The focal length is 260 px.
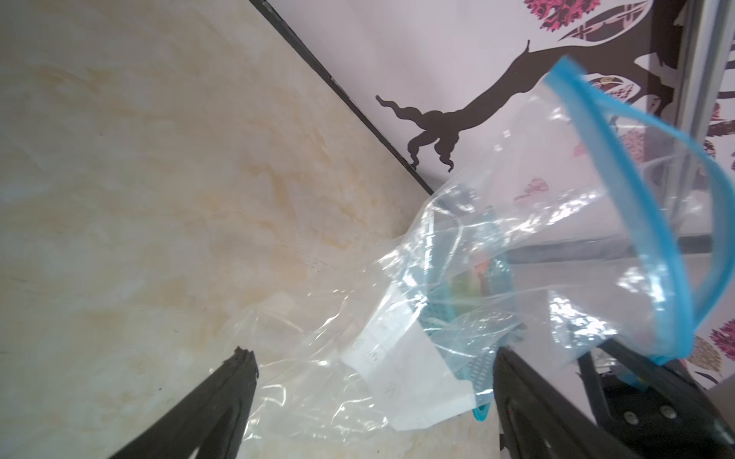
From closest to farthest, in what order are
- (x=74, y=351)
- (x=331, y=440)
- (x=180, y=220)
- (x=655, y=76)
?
(x=74, y=351) < (x=180, y=220) < (x=331, y=440) < (x=655, y=76)

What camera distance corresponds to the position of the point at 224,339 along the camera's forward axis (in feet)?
0.783

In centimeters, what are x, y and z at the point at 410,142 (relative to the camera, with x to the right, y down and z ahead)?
(8.3, -15.1, 54.1)

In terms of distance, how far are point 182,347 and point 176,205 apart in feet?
0.375

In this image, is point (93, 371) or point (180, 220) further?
point (180, 220)

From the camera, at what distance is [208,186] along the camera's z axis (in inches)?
9.84

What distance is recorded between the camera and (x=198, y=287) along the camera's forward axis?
0.755 ft

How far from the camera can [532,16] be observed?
0.330 m

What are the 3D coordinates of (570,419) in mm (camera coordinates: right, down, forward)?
(47, 44, 60)

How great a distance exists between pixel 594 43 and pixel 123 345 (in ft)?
1.956

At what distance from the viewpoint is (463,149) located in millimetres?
549

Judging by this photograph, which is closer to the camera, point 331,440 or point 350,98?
point 331,440

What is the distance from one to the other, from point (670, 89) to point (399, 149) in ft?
1.383

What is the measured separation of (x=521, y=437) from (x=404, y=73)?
0.447 m

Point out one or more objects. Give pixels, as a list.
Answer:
- bag [517, 253]

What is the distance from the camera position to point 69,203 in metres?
0.180

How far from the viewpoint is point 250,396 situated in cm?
8.7

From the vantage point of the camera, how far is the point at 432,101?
0.460 m
